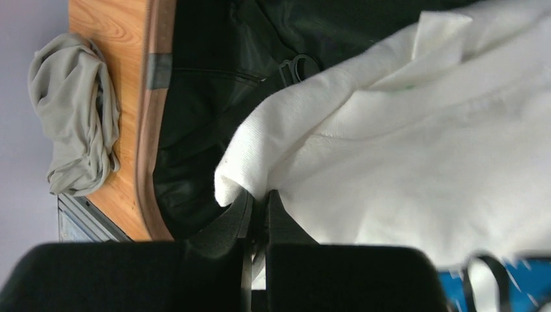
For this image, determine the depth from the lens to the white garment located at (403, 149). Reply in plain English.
It's roughly 18.6 centimetres from the lens.
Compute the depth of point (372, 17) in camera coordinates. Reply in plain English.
It's about 22.8 centimetres away.
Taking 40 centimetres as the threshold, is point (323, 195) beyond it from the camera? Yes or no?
no
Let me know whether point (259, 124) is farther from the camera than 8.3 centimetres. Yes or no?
yes
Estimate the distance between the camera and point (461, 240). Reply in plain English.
It's 18.8 centimetres away.
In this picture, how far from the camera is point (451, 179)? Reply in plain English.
18.8 centimetres or so.
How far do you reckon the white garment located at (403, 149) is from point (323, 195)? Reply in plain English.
My estimate is 6.2 centimetres.
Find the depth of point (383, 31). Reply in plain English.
Looks like 22.6 centimetres.
